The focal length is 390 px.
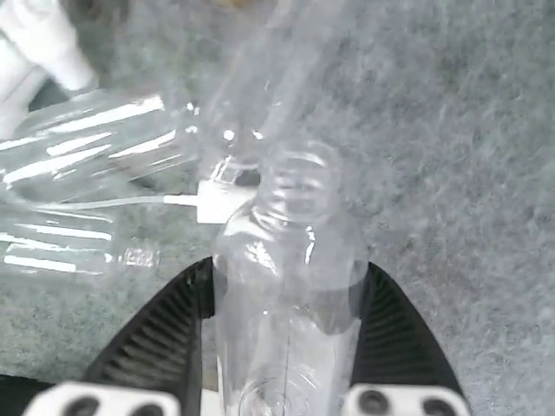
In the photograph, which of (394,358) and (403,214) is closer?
(394,358)

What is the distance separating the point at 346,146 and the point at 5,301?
0.216m

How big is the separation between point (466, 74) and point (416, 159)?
0.149 feet

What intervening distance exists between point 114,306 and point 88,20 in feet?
0.505

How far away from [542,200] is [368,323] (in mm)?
164

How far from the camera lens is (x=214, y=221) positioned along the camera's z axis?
19.5cm

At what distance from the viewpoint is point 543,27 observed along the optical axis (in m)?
0.181

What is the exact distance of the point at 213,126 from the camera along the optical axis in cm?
19.6

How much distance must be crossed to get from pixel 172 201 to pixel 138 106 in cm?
5.1

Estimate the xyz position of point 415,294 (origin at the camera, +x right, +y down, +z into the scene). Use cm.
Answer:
(7.6, 5.0, 23.1)

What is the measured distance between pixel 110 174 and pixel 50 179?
3.1cm

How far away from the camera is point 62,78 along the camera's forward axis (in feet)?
0.582

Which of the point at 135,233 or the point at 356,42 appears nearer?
the point at 356,42

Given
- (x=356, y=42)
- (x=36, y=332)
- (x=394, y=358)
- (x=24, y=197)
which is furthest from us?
(x=36, y=332)

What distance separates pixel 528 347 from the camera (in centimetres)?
24.6

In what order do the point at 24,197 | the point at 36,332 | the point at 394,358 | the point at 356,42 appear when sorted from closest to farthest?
the point at 394,358
the point at 356,42
the point at 24,197
the point at 36,332

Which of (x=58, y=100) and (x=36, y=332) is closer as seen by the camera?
(x=58, y=100)

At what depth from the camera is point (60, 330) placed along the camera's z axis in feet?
0.777

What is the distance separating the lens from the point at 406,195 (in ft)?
0.687

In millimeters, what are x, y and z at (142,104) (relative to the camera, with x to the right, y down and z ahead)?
(-70, -51, 192)

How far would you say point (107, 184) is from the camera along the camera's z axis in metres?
0.205

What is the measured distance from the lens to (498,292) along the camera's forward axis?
0.759 ft

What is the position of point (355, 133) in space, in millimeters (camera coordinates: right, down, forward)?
(35, -38, 198)
